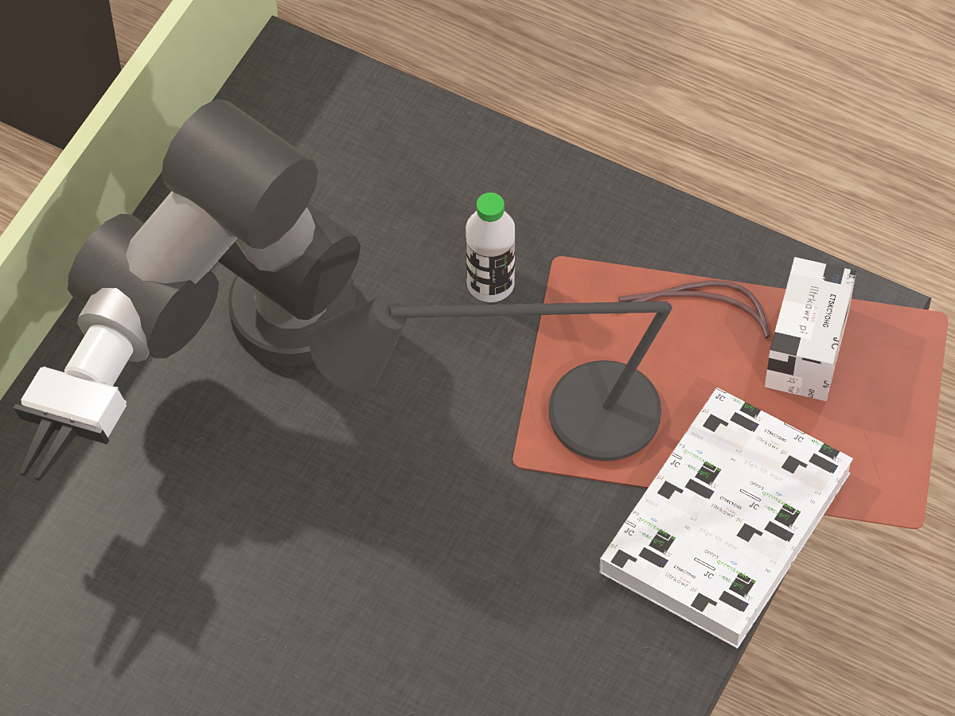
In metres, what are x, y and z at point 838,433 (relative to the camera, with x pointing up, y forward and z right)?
(-0.083, 3.436, 0.398)

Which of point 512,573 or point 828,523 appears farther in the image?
point 828,523

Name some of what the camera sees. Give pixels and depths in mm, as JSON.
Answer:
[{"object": "bottle", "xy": [490, 250], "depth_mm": 3438}]

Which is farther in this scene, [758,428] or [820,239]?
[820,239]

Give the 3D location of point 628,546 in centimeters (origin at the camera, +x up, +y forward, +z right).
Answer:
(-20.1, 332.7, 16.1)

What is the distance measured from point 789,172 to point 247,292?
1258mm

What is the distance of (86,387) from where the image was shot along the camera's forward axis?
3247 mm

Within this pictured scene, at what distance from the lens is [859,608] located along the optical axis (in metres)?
4.153

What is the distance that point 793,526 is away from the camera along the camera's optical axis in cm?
333.9

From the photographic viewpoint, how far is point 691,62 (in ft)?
15.159

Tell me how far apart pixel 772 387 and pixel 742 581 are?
0.860 ft

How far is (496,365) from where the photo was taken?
137.30 inches

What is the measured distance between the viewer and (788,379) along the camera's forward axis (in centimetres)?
344.0

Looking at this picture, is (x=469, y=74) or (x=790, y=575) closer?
(x=790, y=575)

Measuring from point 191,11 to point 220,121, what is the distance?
0.365m

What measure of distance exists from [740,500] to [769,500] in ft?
0.101

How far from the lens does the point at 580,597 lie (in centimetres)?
333.7

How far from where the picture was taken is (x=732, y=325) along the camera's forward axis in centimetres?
350.9
